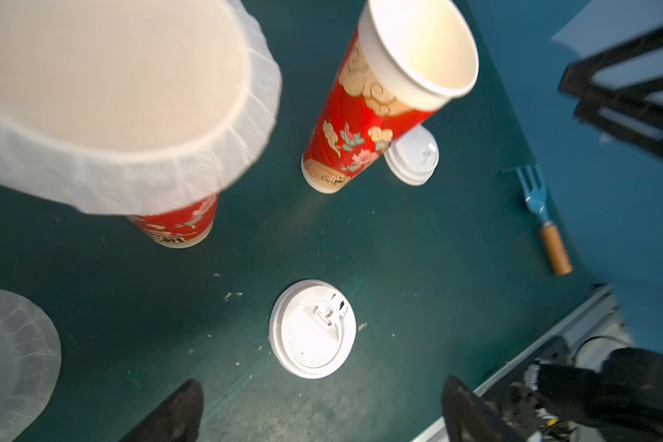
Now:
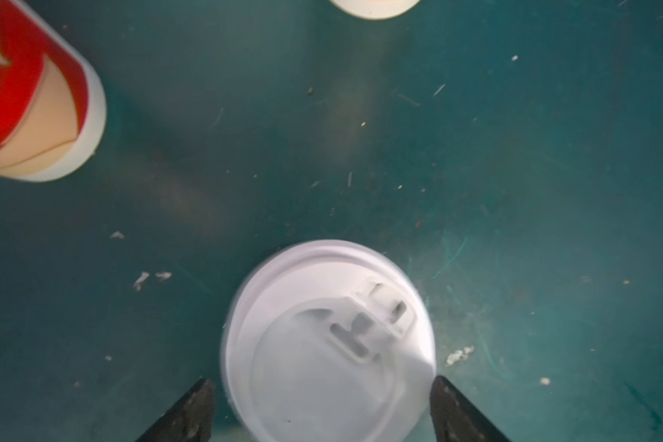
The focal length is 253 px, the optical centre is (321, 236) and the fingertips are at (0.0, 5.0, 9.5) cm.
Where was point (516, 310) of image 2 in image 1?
[381, 307]
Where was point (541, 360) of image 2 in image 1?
[391, 327]
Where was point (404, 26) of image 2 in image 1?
[335, 196]
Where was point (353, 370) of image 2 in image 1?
[326, 329]
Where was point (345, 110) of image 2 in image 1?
[315, 225]
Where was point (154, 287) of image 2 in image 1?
[234, 299]
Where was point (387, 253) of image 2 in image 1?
[333, 284]
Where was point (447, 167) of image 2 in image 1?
[353, 250]
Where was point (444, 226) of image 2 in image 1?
[354, 273]
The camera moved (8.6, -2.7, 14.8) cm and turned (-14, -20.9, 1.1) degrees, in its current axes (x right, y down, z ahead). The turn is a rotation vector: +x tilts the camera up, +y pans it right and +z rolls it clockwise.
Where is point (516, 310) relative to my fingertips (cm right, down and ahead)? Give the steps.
Match in image 1: (381, 307)
Lens distortion: small, but non-square pixels can throw off triangulation
Depth by eye ≈ 11.8 cm
Right of the camera ≈ 9.1 cm
Down from the camera ≈ 3.2 cm
Offset = (right, down, depth) − fingertips = (9.1, 3.2, 11.8) − (0.0, 5.0, 9.5) = (9.1, -1.8, 2.3) cm
Would the fingertips close on that exact spot? no
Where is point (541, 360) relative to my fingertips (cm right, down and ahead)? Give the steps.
Match in image 1: (391, 327)
Lens distortion: small, but non-square pixels can throw off triangulation
Depth by eye ≈ 11.8 cm
Right of the camera ≈ 10.3 cm
Down from the camera ≈ 5.4 cm
Offset = (right, down, depth) − fingertips = (10.3, 5.4, 11.8) − (0.0, 5.0, 9.5) = (10.3, 0.4, 2.3) cm
Would the fingertips close on that exact spot? no
